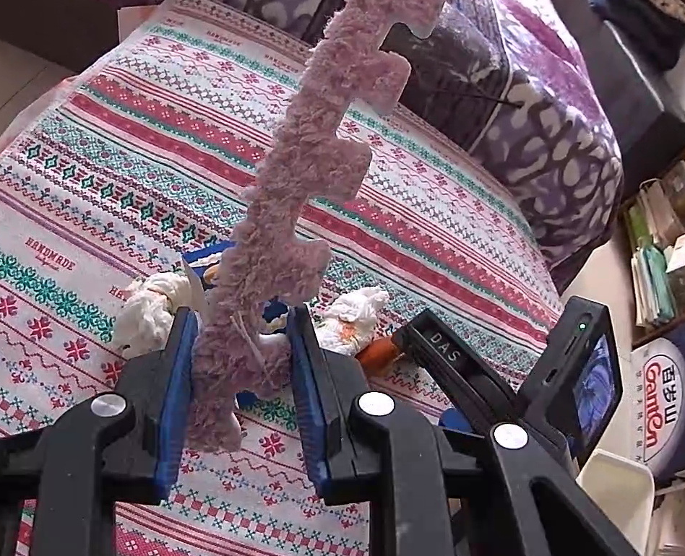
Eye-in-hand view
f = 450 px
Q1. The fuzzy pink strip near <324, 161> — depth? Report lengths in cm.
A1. 11.1 cm

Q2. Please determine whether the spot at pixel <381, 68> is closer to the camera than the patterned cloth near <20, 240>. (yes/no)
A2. Yes

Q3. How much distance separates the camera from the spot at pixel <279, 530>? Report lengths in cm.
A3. 26.4 cm

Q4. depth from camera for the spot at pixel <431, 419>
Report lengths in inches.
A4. 13.9 in

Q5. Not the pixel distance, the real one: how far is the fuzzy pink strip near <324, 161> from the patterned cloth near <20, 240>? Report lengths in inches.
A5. 10.2 in

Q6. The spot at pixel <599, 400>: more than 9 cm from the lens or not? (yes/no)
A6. Yes

